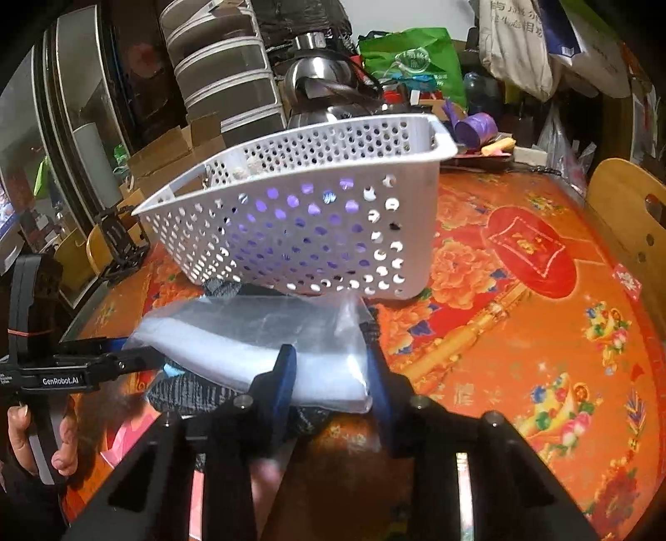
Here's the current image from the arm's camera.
Operator: How much more remote from the camera is point (188, 137) than point (540, 217) (centimeters)? Leave out the unit.
Robot: 11.6
Operator: Point to the white perforated basket, then give the depth in centimeters. Write "skip" for anything that's not in the picture.
Robot: (307, 217), 15.2 centimeters
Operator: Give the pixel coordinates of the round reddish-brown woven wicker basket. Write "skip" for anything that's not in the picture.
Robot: skip
Operator: Which of the two, point (242, 308) or the steel kettle located at (325, 83), is further from the camera? Write "skip" for anything that's not in the picture.
Robot: steel kettle located at (325, 83)
